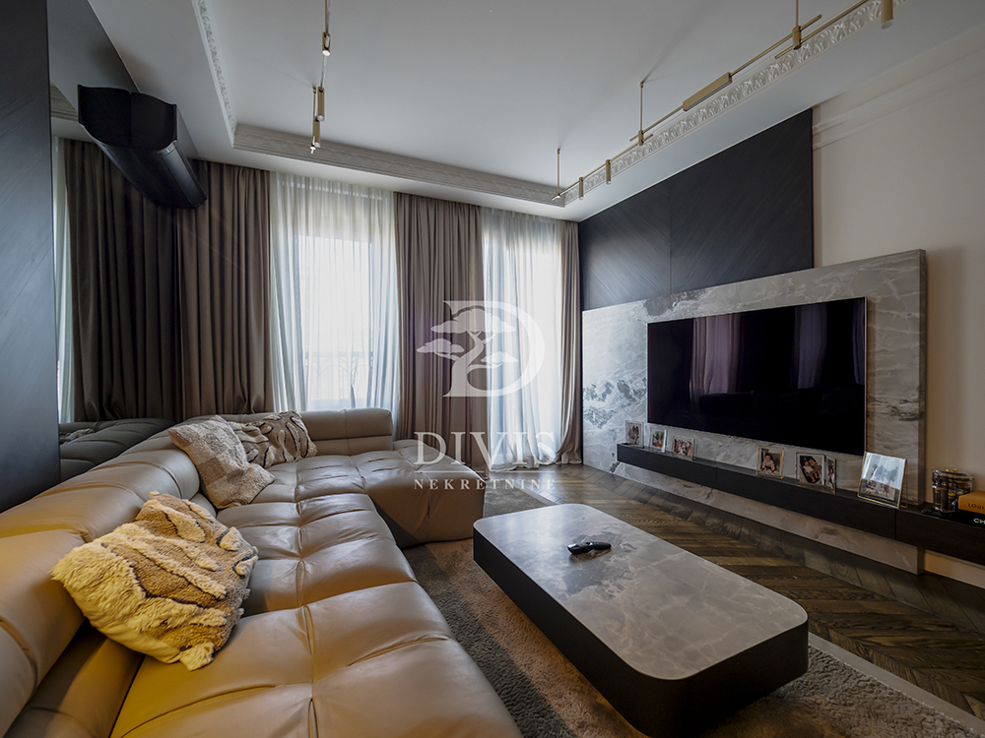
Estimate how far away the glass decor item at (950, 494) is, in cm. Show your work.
Edges: (952, 469), (952, 512)
Physical size ≈ 22.2 cm
Apparent size = 512 - 469 = 43 px
Focal length ≈ 400 px
Distance from the camera = focal length × physical size / apparent size = 400 × 22.2 / 43 = 206.5 cm
